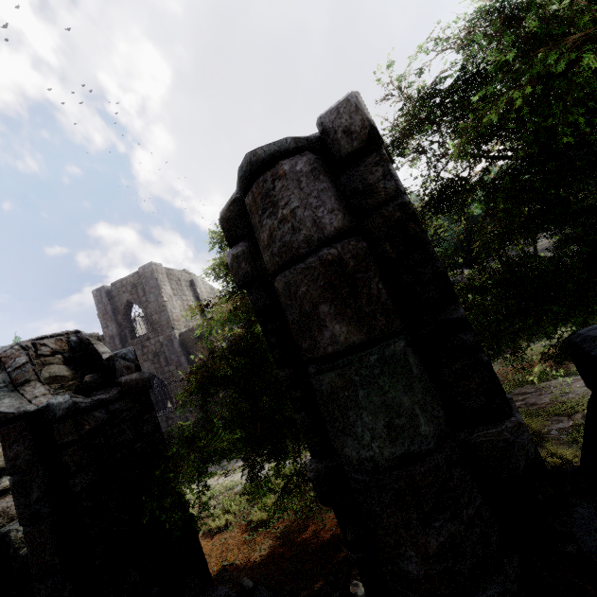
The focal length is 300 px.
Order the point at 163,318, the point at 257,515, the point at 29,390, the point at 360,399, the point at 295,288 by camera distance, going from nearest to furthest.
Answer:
the point at 360,399, the point at 295,288, the point at 29,390, the point at 257,515, the point at 163,318

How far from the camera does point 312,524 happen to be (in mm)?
7924

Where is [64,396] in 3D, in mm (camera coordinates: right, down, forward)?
(-3013, 1263, 3908)

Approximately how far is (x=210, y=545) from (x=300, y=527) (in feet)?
9.58

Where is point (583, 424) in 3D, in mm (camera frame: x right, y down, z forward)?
(7099, 3125, 7577)

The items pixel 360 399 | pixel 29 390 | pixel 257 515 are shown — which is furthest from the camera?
pixel 257 515

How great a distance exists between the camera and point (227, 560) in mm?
7797

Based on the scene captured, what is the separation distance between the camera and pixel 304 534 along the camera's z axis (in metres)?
7.71

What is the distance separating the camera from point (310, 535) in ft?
24.9

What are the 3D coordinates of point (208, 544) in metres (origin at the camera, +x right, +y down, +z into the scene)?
(-2.62, 7.17, 8.88)

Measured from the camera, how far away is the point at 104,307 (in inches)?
944

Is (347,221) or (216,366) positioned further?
(216,366)

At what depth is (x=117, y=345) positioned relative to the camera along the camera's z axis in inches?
923

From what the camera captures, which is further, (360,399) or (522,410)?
(522,410)

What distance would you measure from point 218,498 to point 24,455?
32.5 ft

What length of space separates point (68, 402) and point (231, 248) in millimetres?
3383

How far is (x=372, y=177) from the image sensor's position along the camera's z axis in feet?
6.02

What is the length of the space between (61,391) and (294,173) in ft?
16.4

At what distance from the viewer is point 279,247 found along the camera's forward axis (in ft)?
5.89

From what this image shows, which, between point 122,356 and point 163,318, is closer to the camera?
point 122,356

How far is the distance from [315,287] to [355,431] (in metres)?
0.82

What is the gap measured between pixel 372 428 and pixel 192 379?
14.2 ft

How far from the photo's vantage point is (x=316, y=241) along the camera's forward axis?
5.65 feet
